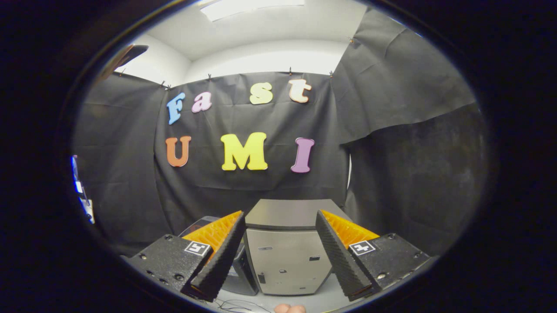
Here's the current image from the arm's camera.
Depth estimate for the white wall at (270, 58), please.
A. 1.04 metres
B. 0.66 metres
A

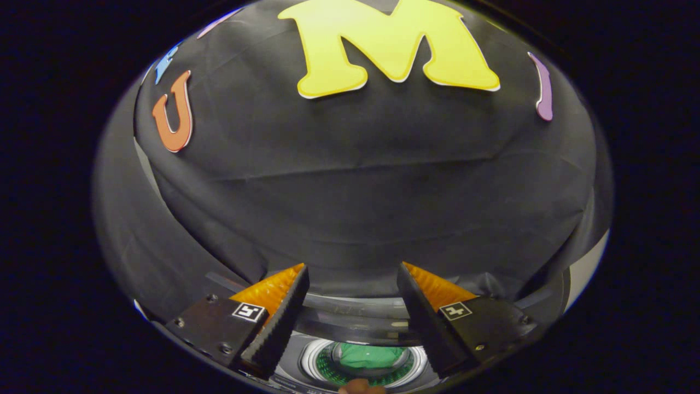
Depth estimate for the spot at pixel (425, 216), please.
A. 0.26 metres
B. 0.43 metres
B

